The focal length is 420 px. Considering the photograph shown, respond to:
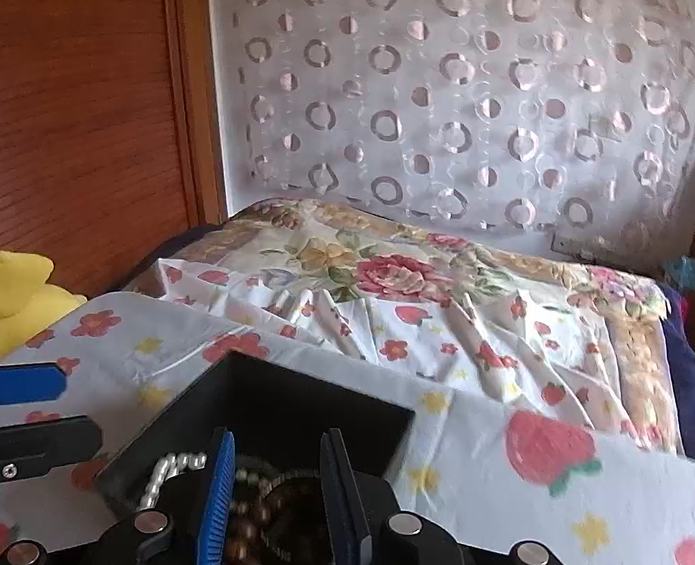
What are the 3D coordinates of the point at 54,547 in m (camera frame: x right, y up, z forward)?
(-0.171, -0.155, 0.170)

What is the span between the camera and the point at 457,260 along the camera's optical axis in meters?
1.184

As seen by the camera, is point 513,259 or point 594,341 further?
point 513,259

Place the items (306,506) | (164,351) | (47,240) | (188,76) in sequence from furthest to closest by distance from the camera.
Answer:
(188,76) → (47,240) → (164,351) → (306,506)

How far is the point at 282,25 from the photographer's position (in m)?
1.796

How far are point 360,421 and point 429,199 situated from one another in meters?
1.856

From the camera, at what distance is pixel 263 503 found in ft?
0.623

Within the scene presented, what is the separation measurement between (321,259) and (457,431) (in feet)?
2.830

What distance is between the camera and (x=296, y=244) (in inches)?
45.77

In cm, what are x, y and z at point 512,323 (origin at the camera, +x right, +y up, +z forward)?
(36.2, -7.8, 87.6)

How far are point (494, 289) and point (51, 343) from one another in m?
0.943

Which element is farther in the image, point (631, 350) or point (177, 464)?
point (631, 350)

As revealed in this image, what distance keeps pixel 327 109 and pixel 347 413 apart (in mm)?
1938

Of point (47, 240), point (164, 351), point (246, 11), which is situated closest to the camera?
point (164, 351)

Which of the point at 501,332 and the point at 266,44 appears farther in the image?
the point at 266,44

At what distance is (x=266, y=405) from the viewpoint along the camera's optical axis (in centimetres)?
26.0

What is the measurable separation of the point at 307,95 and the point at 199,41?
615 mm

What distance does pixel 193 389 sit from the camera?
23.3 cm

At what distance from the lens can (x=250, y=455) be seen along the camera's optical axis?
0.844 feet

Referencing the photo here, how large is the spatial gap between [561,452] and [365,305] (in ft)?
2.216

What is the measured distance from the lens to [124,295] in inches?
17.32

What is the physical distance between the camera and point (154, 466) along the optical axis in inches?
8.10

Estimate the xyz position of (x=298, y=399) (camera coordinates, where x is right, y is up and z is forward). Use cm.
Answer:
(-2.9, -7.1, 25.0)
